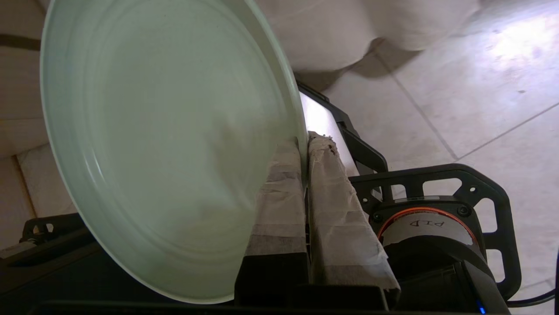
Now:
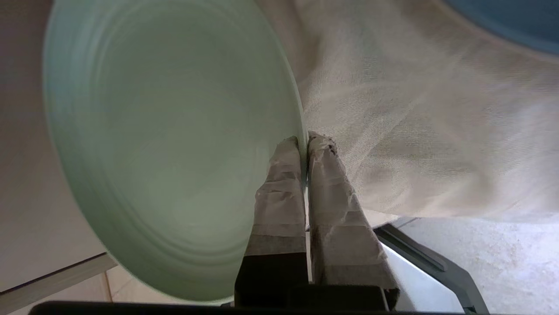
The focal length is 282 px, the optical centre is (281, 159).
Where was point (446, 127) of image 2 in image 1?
out of view
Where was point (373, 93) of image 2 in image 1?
out of view
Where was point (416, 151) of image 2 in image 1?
out of view
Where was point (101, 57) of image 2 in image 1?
out of view
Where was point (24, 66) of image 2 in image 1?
out of view
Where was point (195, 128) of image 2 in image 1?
out of view
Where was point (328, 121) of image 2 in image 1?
out of view
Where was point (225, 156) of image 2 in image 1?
out of view
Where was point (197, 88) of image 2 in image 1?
out of view
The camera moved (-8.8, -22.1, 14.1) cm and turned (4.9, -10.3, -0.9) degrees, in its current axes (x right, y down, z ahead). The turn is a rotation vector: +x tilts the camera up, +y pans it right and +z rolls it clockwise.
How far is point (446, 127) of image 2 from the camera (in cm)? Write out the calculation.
Same point in image 1: out of view, so can't triangulate
Depth ~ 14.2 cm
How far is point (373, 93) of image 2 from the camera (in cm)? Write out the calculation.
Same point in image 1: out of view, so can't triangulate
Depth ~ 15.5 cm
